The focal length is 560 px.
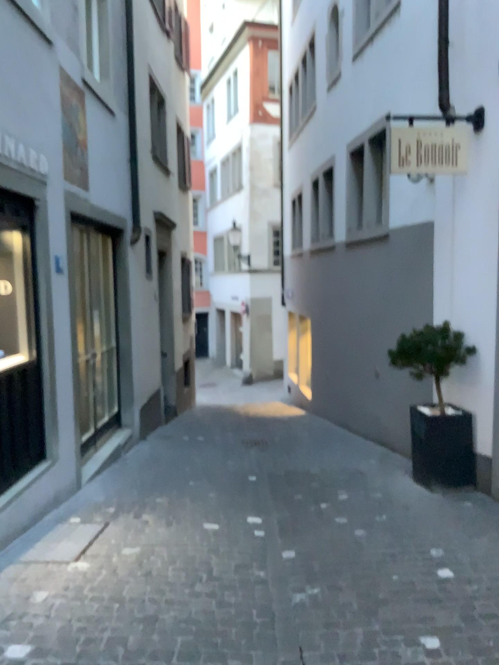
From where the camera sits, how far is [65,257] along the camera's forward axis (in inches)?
189

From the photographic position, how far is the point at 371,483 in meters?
4.96

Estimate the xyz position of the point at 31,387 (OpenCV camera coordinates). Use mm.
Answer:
(-1673, 477, 4328)

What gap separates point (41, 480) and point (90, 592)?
162 cm

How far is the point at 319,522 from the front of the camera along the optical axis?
4.06 meters

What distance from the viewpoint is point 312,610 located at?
109 inches

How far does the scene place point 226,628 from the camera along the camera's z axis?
2.58 metres

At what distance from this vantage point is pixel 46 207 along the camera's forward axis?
14.7 feet

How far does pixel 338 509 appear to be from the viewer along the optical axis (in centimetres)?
433

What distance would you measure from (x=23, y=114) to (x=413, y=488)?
4.27m

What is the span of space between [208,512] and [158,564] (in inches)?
40.7

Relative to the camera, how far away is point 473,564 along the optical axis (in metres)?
3.22

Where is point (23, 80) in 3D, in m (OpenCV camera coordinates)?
(-1.67, -1.82, 4.18)

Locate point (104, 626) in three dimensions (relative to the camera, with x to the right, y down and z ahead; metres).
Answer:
(-0.67, 1.39, 2.59)

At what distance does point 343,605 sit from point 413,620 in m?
0.35

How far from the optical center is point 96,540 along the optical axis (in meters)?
3.67
